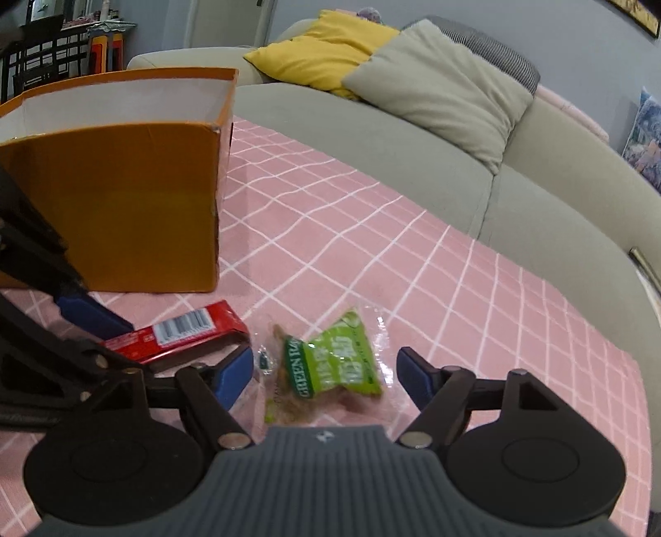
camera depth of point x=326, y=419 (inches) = 6
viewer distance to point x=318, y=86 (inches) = 29
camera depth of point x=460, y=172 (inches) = 21
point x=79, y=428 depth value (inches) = 2
